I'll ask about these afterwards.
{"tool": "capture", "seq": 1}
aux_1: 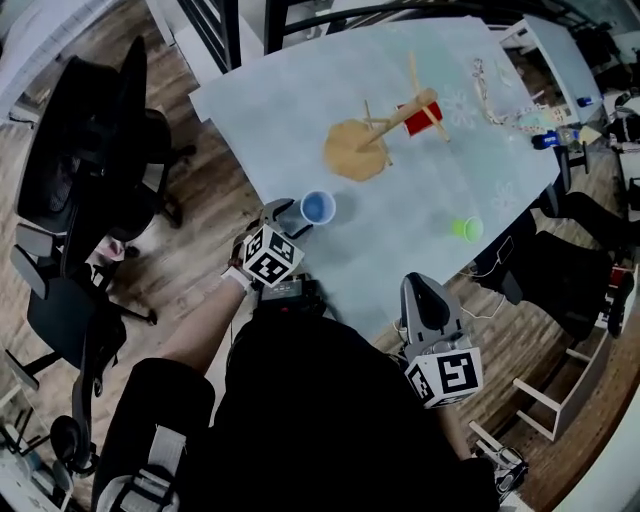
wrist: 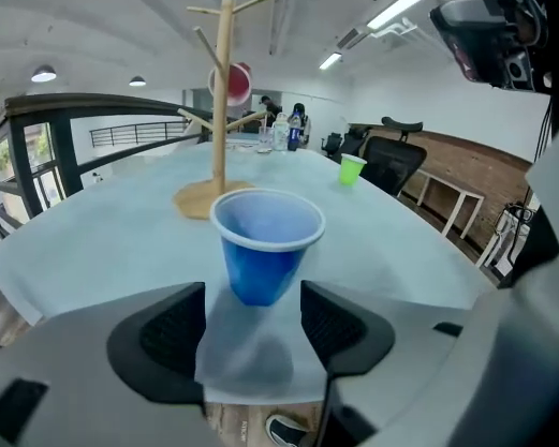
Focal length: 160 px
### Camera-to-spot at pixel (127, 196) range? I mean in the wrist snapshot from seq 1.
0.23m

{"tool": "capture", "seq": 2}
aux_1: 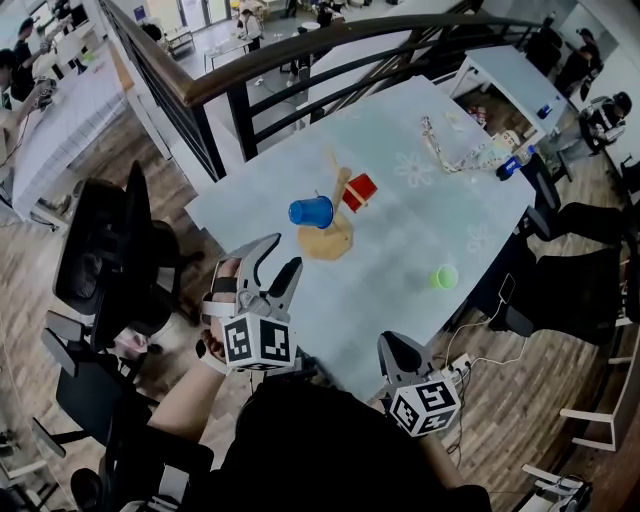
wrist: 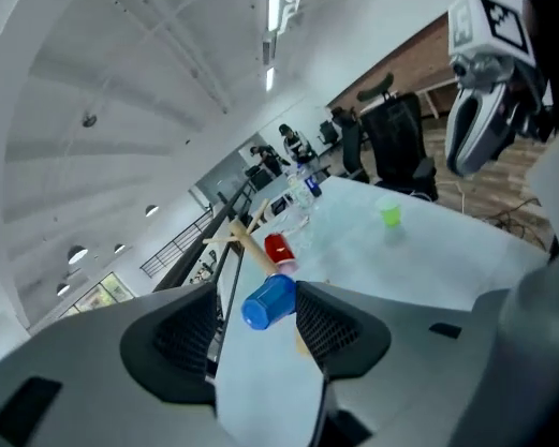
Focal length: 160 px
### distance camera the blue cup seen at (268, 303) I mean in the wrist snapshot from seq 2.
0.09m

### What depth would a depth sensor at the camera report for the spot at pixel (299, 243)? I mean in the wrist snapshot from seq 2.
0.75m

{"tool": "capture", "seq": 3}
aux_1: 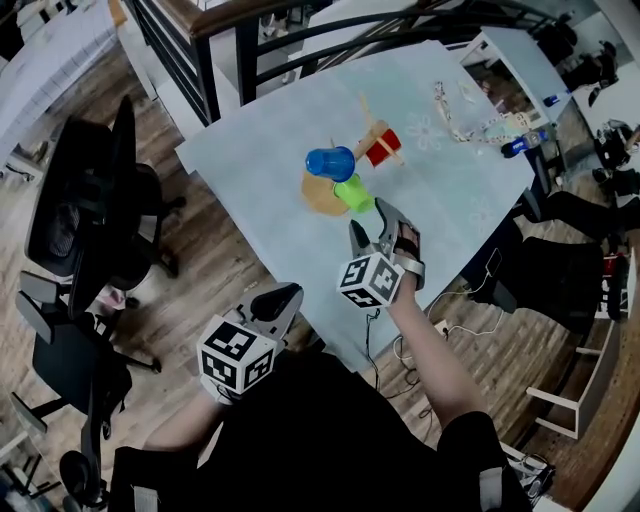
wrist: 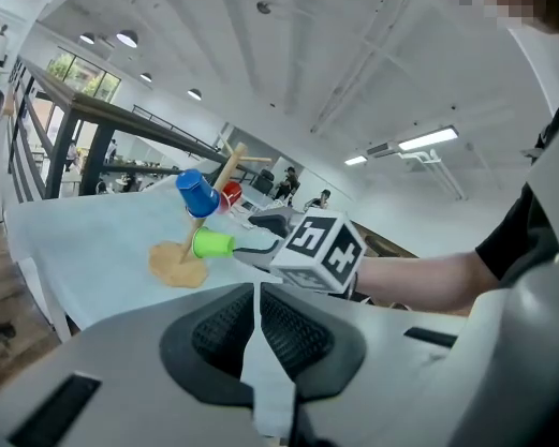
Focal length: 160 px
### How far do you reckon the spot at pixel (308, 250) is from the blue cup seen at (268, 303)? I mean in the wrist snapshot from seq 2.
0.60m

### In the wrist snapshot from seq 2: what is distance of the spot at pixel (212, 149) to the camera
4.98m

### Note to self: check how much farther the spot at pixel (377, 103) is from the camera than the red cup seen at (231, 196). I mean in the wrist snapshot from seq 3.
2.22m

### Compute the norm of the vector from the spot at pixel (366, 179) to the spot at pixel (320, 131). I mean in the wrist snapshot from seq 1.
4.99m

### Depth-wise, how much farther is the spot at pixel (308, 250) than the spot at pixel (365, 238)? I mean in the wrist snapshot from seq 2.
0.15m

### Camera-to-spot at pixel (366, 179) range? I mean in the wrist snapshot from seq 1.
1.30m

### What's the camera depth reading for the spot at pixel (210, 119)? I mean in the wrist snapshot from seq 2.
4.60m

